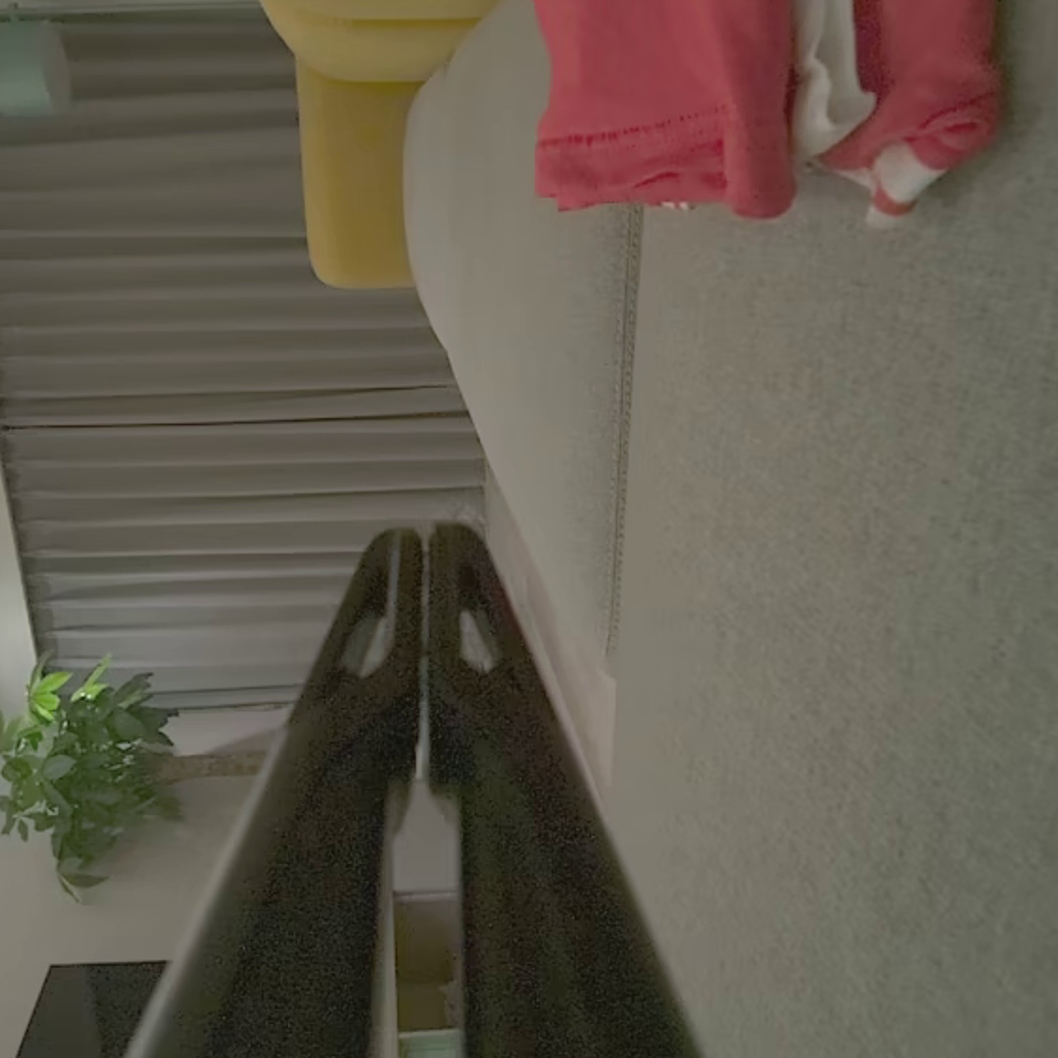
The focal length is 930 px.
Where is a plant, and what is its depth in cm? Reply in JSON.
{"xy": [83, 750], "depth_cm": 338.7}
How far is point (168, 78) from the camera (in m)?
3.440
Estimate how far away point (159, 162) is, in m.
3.536
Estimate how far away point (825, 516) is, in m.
0.219
